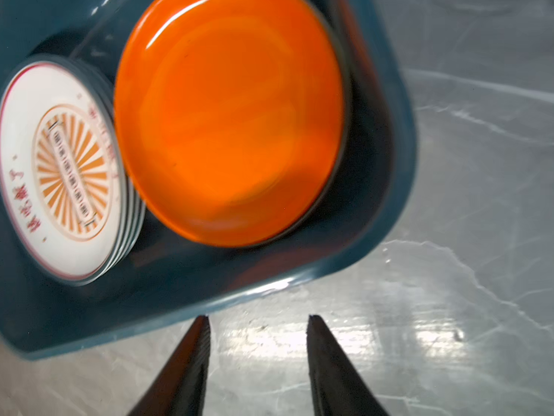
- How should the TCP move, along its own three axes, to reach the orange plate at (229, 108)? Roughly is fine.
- left by 2 cm, up by 6 cm and forward by 10 cm
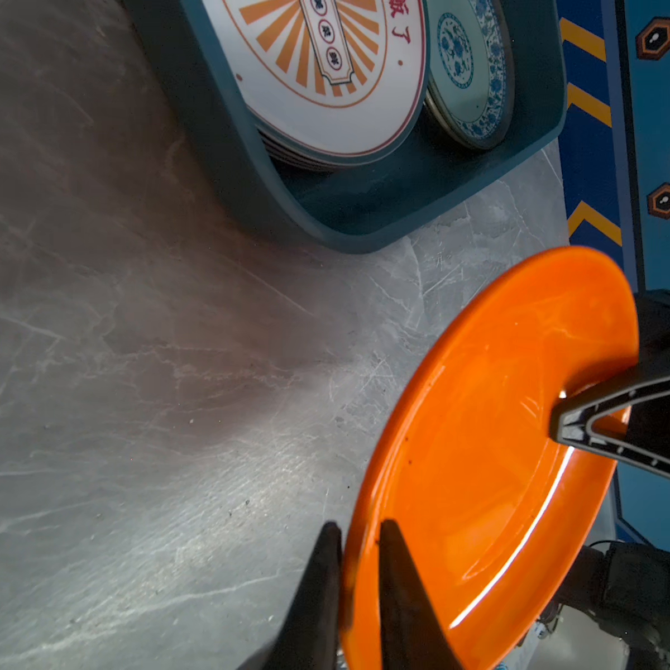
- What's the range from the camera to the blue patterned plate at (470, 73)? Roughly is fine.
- around 33 cm
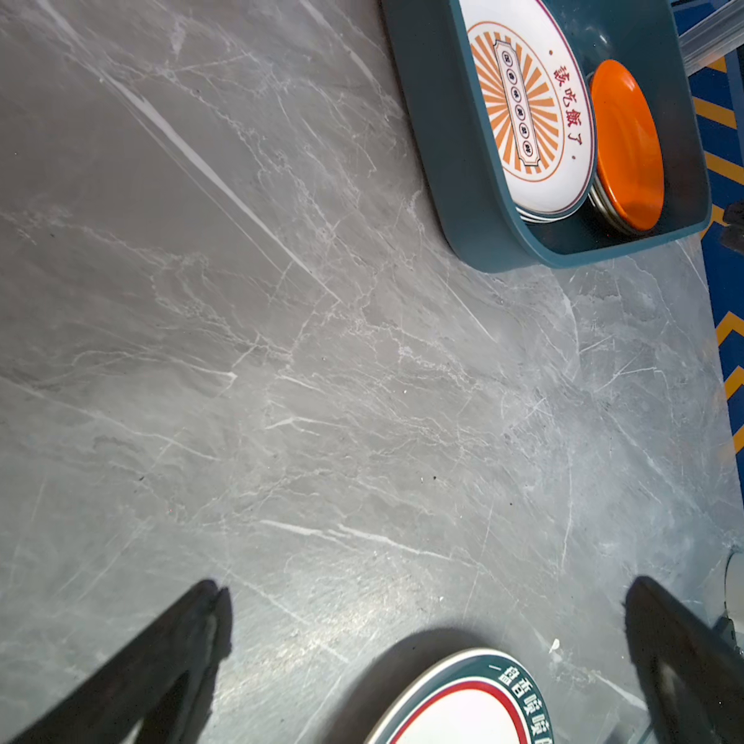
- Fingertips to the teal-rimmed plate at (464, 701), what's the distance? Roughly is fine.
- around 21 cm
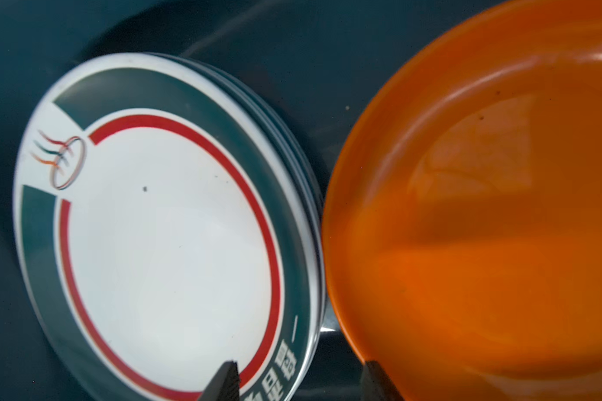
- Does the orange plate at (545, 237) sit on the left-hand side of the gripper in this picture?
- no
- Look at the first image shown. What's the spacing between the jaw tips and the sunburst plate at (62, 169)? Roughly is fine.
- around 23 cm
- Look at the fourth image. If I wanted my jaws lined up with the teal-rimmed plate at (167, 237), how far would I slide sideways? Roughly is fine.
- left by 7 cm
